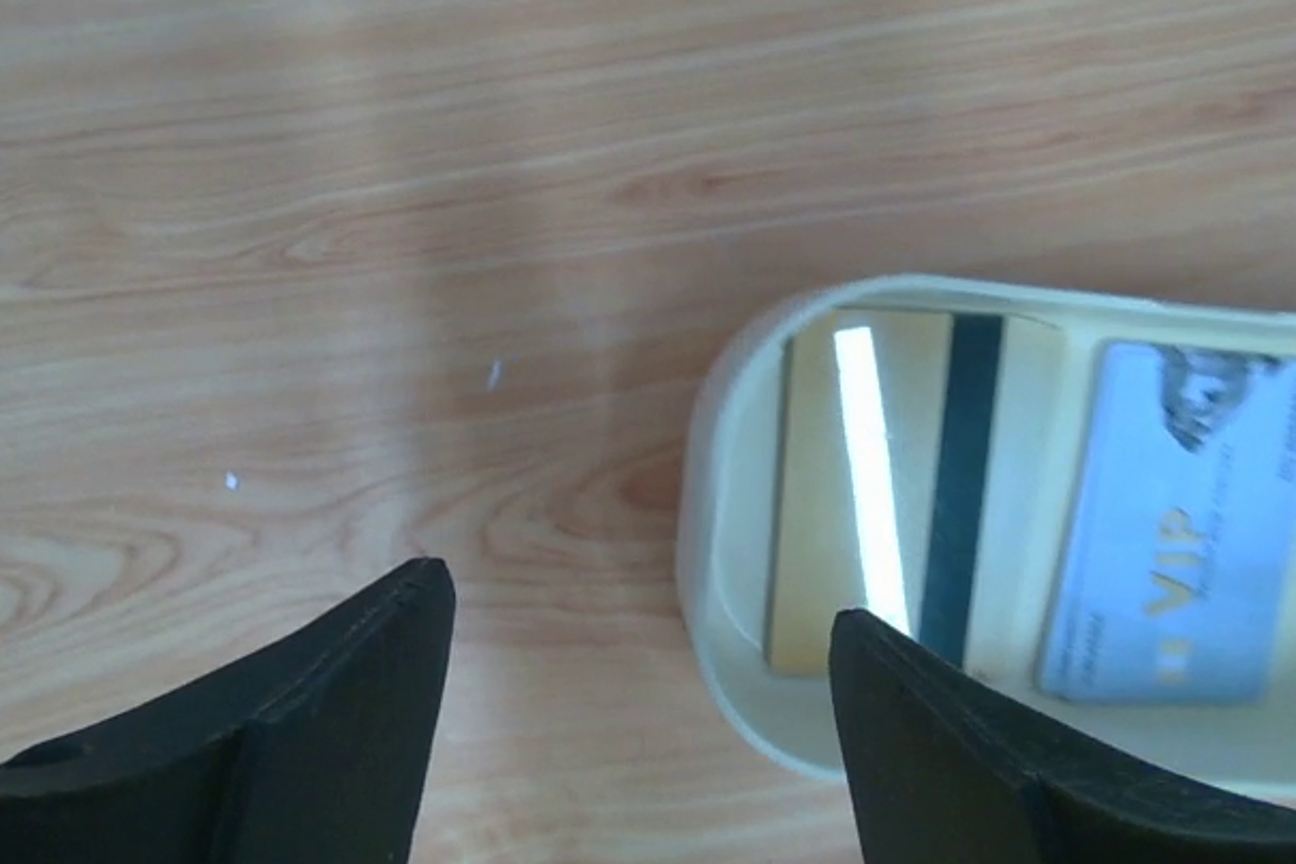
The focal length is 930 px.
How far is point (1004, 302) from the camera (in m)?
0.21
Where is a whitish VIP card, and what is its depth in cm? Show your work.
Location: (1202, 435)
Opposite edges: (1148, 701), (1219, 352)
Size in the image = sqrt((1219 - 1148)**2 + (701 - 352)**2) = 356 px
True size ~ 8.7 cm
Depth = focal length * true size / size in the image = 930 * 8.7 / 356 = 22.7 cm
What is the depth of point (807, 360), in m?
0.21
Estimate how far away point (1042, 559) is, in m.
0.22
